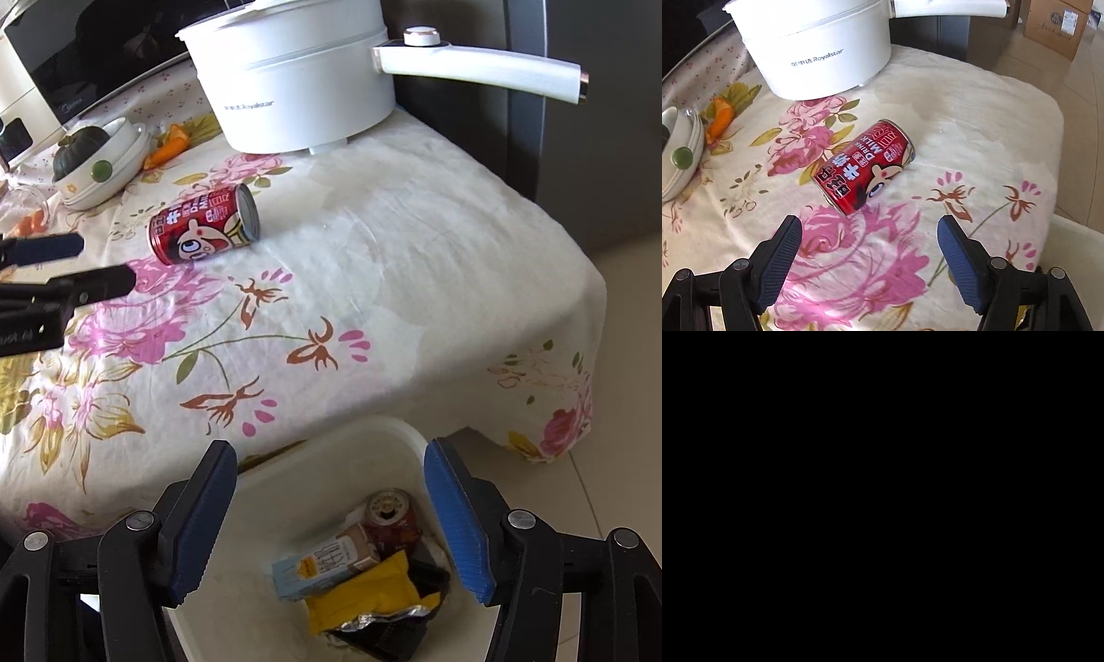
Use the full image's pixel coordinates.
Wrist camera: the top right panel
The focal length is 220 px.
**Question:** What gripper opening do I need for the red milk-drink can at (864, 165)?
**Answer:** 4.7 cm

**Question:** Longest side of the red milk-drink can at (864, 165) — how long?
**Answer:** 8.6 cm

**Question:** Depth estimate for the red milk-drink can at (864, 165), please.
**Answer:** 17.9 cm

